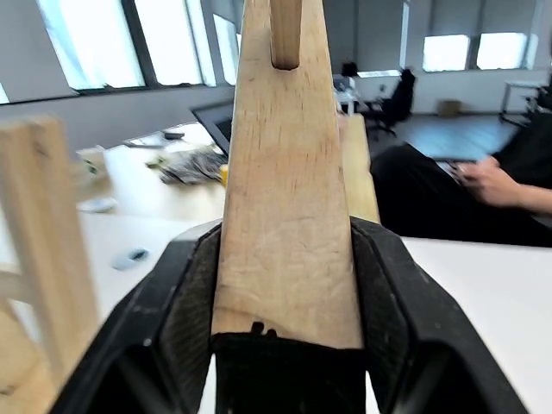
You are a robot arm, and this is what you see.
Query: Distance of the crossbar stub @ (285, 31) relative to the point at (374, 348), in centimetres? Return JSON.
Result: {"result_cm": 11.5}
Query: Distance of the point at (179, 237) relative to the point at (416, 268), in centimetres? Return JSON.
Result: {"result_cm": 6.4}
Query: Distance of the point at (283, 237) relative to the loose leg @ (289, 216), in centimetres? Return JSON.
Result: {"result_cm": 0.8}
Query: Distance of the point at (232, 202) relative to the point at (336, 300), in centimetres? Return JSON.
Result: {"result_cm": 4.5}
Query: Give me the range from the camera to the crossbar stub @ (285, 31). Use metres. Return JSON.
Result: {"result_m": 0.104}
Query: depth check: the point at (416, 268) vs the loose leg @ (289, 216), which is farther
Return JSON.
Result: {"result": "loose leg @ (289, 216)"}
